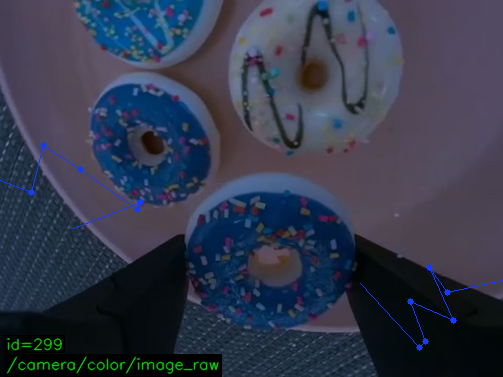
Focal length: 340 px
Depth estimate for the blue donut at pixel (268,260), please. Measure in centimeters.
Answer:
Approx. 9.6 centimetres
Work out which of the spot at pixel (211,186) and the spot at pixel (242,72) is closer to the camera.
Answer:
The spot at pixel (242,72)
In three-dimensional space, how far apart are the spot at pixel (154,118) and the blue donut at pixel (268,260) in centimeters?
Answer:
Approx. 5.8 centimetres
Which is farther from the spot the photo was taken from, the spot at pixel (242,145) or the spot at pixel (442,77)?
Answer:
The spot at pixel (242,145)
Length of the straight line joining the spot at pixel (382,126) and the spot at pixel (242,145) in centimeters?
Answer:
Approx. 4.9 centimetres
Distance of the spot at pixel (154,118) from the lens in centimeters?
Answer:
Approx. 10.9 centimetres
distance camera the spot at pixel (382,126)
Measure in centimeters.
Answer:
Approx. 11.4 centimetres
